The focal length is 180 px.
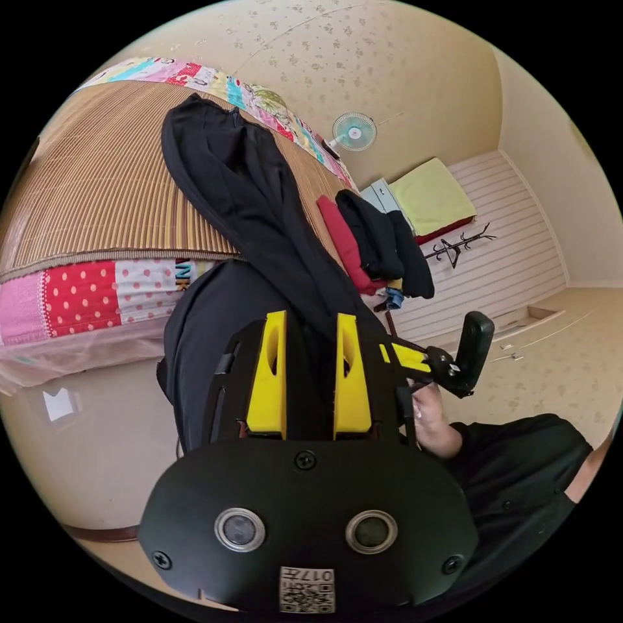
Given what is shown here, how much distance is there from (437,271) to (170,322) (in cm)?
314.4

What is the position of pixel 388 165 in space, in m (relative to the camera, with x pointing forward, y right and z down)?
(1.929, 1.030, -2.166)

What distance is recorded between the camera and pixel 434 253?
2.312 meters

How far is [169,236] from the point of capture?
25.1 centimetres

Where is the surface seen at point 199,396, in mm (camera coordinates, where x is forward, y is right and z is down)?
(187, -143, 96)

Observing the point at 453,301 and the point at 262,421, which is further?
the point at 453,301

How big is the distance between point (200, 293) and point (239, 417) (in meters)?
0.243

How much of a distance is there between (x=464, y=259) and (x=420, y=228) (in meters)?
0.843

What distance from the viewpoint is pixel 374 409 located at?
6.7 centimetres

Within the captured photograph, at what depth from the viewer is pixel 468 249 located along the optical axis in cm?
205.0

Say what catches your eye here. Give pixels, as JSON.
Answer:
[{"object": "black pants", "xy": [246, 194]}, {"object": "bed", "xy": [98, 182]}]

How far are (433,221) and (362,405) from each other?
294.8 centimetres

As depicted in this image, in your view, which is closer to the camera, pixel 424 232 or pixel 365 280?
pixel 365 280

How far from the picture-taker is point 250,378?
0.078m

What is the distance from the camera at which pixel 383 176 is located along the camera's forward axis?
2.139 metres

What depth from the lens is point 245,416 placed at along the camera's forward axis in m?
0.063

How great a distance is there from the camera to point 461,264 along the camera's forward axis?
217.2 cm

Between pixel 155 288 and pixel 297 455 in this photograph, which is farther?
pixel 155 288
